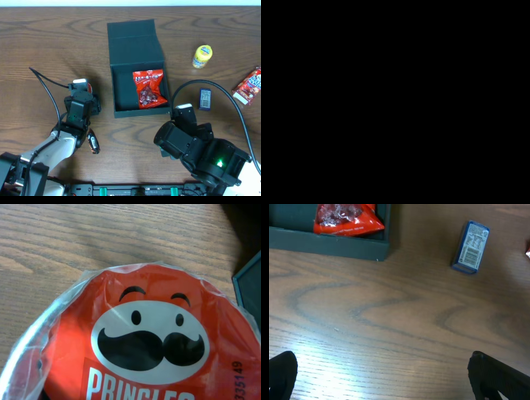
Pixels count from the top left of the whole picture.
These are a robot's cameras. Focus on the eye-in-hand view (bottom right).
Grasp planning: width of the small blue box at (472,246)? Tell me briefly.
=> About 3.9 centimetres across.
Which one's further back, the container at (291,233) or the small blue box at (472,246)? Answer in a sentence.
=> The small blue box is further away.
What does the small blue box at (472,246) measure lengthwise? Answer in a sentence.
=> It measures roughly 8.1 centimetres.
